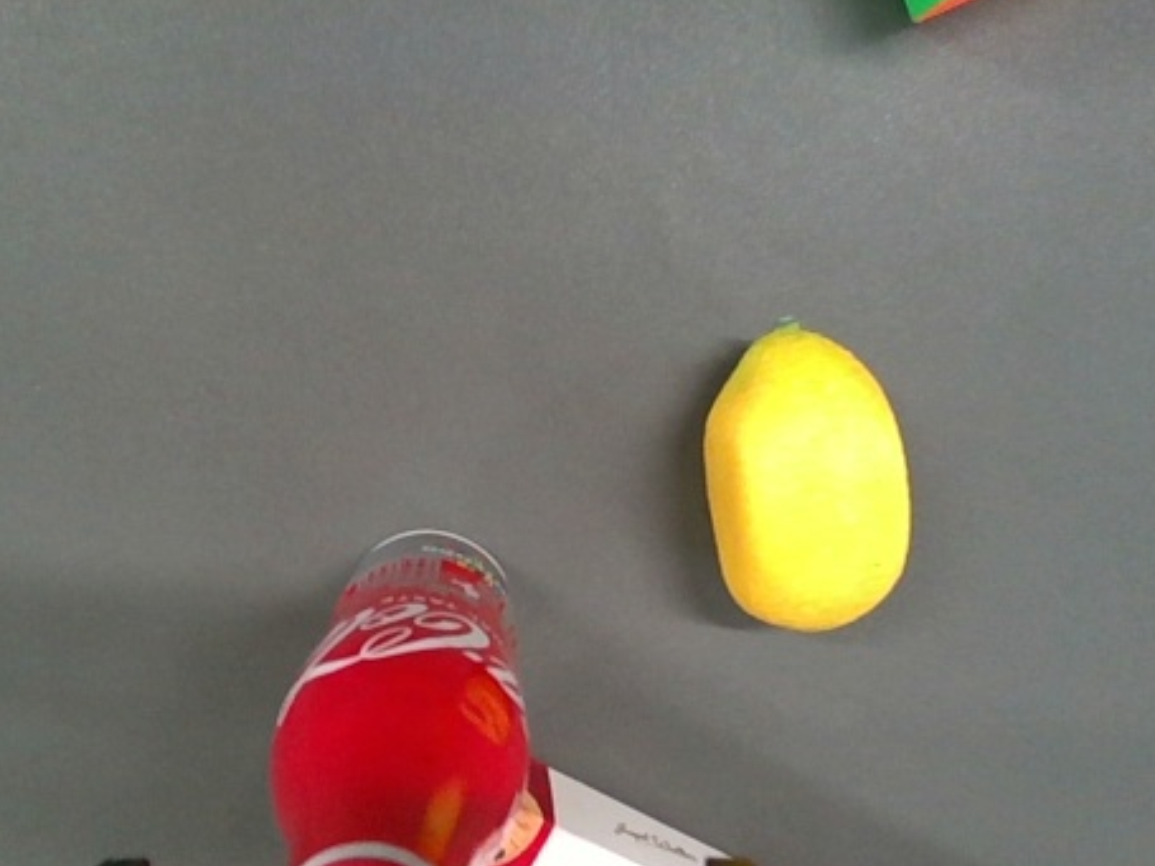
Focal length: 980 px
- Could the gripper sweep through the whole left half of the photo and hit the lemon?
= no
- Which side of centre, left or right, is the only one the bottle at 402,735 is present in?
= left
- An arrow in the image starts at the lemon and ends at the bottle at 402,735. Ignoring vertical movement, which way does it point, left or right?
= left
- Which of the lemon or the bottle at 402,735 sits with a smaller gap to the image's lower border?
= the bottle
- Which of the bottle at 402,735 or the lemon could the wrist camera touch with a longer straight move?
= the lemon
